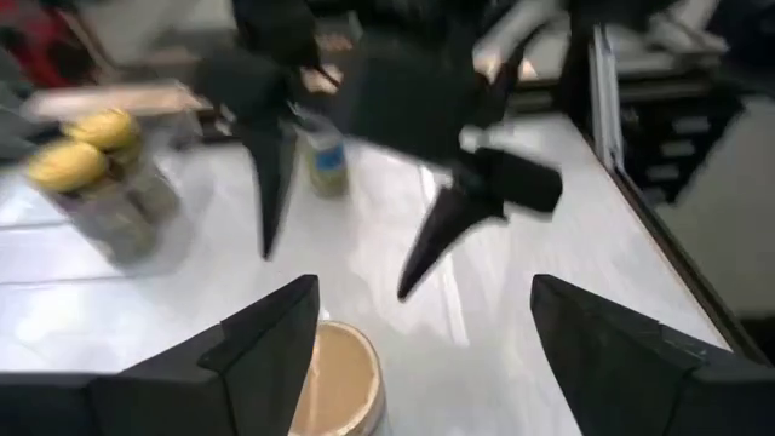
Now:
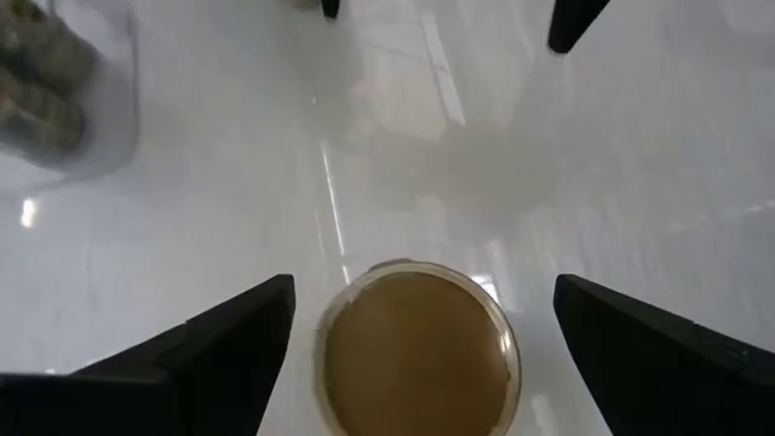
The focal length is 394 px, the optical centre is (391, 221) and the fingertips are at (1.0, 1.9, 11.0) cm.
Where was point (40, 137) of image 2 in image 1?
[128, 244]
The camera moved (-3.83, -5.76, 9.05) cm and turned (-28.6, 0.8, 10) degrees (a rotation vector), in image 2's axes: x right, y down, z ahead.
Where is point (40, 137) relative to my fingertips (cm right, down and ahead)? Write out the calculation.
In image 1: (128, 244)
Lens distortion: small
Without the rotation = (128, 244) rotated by (28.6, -0.8, -10) degrees = (91, 89)
Shift in x = 91 - 40 = 51 px
Pixels from centre = 91 - 391 = -300 px
Depth = (focal length * move right - pixels from centre * move ahead) / shift = (394 * (-3.83) - (-300) * 9.05) / 51 = (-1509.02 - (-2715)) / 51 = 1205.98 / 51 = 23.6 cm
Right of the camera: about -21.3 cm
Down from the camera: about -5.2 cm
From the fingertips = (right, down, depth) - fingertips = (-21.3, -5.2, 23.6) - (1.0, 1.9, 11.0) = (-22.3, -7.1, 12.6) cm
Between the fingers? no
